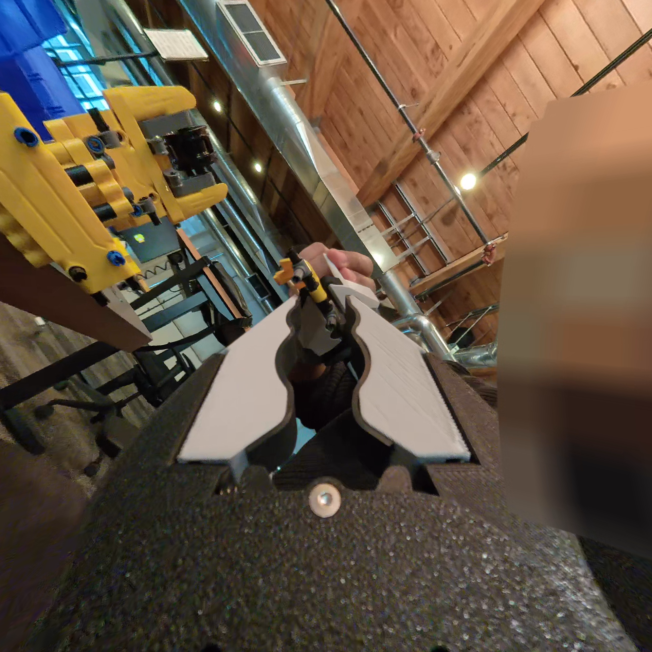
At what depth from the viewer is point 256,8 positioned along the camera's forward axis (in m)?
3.132

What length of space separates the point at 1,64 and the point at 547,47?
2.731 metres

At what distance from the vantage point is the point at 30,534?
17.7 cm

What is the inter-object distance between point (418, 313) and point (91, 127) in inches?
106.01

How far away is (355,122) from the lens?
307.3cm

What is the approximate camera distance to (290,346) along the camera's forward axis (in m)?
0.102

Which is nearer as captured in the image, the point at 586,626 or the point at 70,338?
the point at 586,626

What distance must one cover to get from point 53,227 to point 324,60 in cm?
364.9

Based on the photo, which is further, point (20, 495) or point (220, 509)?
point (20, 495)

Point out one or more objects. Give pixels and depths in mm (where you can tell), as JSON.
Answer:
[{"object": "large yellow toy-brick model", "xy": [81, 183], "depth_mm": 121}, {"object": "blue box", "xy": [24, 59]}, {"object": "silver duct", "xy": [300, 127], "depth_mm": 2680}, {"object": "brown-edged table", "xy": [70, 310], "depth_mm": 198}]

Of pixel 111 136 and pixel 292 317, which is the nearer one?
pixel 292 317

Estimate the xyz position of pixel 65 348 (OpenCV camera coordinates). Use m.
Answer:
(-2.102, 0.185, 2.206)

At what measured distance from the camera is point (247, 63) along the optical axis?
103.22 inches

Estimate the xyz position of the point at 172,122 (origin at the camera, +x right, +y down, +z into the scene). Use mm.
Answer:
(-93, -123, 166)

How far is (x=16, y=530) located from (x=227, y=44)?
12.896 ft

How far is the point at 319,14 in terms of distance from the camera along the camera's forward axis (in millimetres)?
2375

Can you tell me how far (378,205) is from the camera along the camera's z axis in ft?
11.039

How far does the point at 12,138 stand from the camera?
97mm
